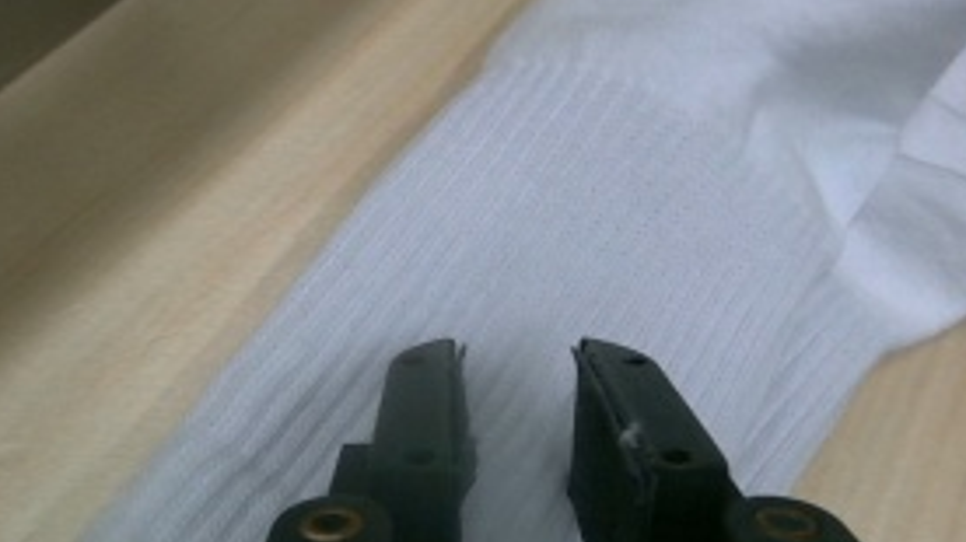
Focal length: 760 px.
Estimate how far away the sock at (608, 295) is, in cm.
11.4
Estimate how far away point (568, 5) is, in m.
0.132
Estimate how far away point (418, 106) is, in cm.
13.9
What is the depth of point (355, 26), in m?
0.142
